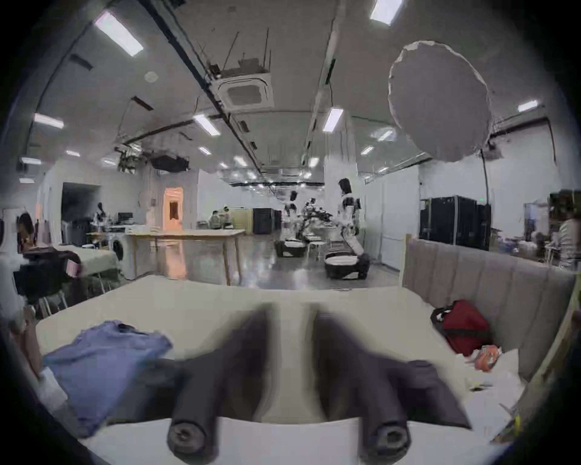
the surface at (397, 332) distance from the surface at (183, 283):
132 cm
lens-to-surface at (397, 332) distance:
55 cm
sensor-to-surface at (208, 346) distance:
49 cm
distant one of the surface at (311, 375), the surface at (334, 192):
the surface at (334, 192)
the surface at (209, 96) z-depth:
260 cm
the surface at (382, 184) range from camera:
301 cm
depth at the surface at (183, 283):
106 cm
